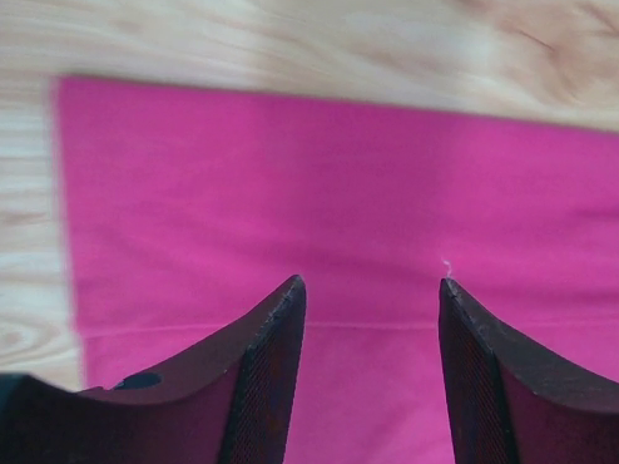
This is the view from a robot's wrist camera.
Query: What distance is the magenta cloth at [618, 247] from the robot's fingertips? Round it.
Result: Looks like 9 in.
